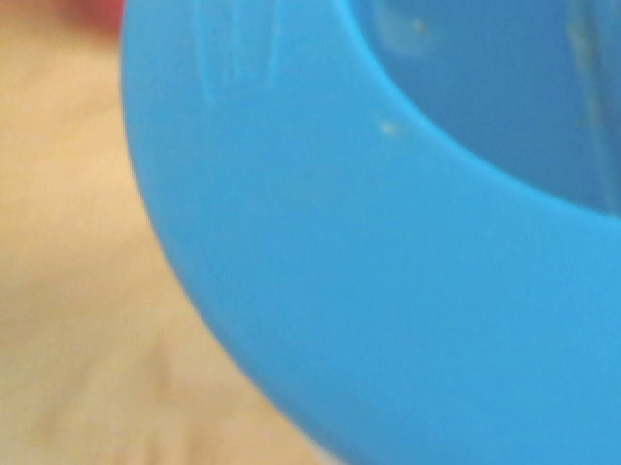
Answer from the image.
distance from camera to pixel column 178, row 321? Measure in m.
Depth: 0.450 metres.
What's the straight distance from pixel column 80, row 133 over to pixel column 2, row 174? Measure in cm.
Looks like 3.5 centimetres.
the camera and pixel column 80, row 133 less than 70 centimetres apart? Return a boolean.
true
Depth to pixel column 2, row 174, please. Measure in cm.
Approximately 48.9 centimetres.
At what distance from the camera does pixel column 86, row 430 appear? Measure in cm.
Around 42.8 centimetres.
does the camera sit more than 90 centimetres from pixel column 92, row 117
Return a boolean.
false
